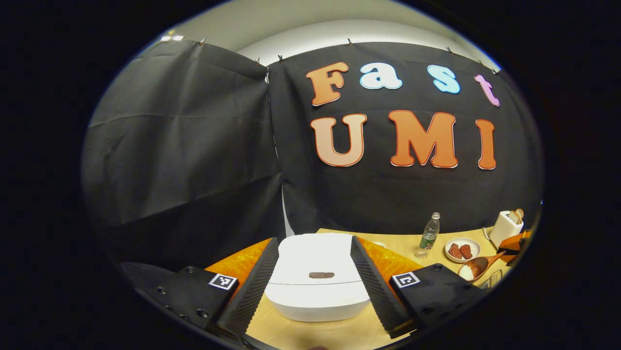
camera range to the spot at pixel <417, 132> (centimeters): 59
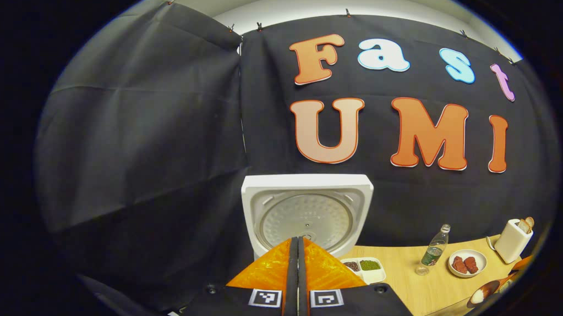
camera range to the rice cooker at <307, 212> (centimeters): 32
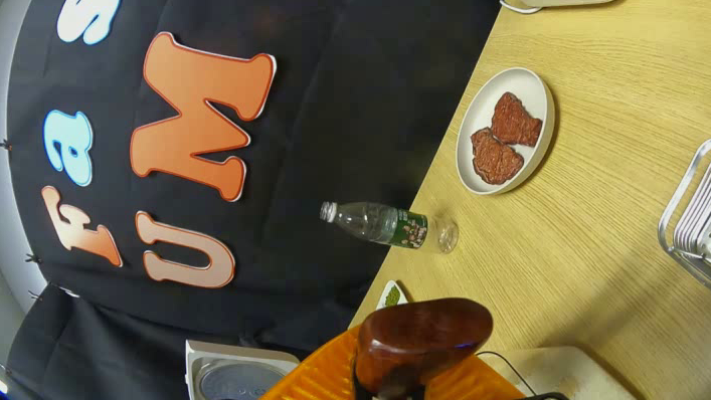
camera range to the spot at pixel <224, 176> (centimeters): 73
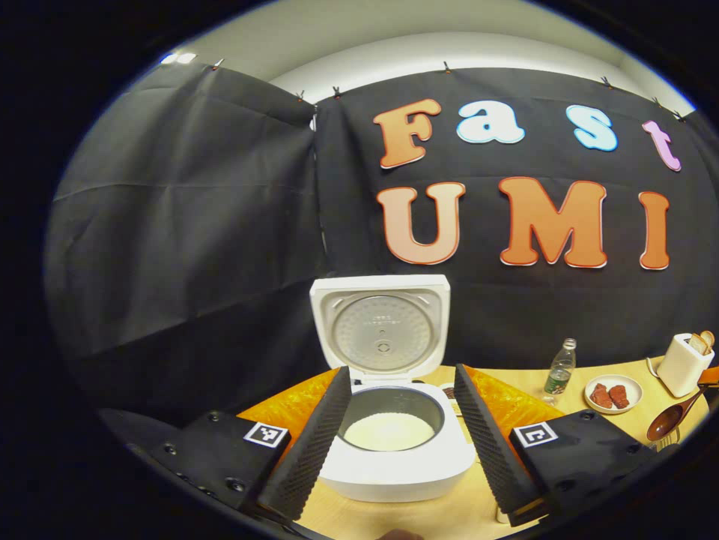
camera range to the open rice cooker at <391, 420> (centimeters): 42
